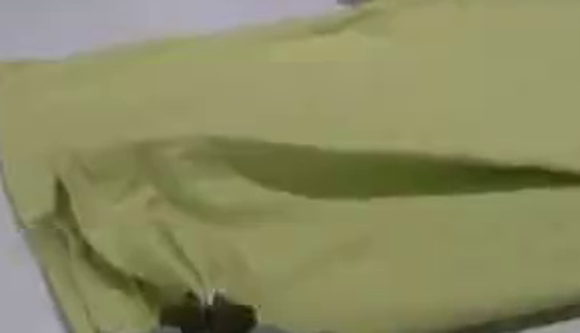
* **depth to point column 83, row 15:** 50.9 centimetres
* **point column 474, row 95 depth (from camera):** 39.5 centimetres
* **point column 344, row 11 z distance from camera:** 50.2 centimetres
* **lens-to-point column 314, row 75 distance:** 41.4 centimetres
* **Euclidean point column 380, row 55–point column 474, row 95:** 6.9 centimetres
* **Euclidean point column 83, row 15–point column 344, row 11:** 20.4 centimetres
* **less depth (point column 193, row 209 vs point column 380, row 55):** Point column 193, row 209
* **camera depth of point column 185, row 113:** 37.5 centimetres
